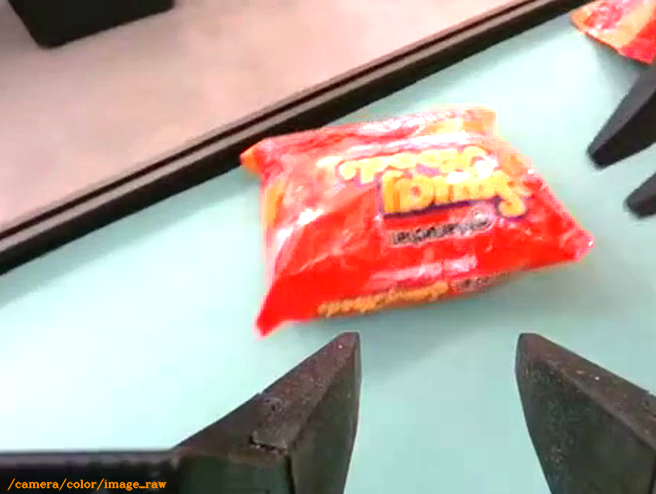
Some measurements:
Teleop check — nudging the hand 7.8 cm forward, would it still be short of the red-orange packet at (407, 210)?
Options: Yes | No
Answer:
Yes
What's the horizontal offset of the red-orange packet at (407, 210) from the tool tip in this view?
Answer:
Left: 0.5 cm
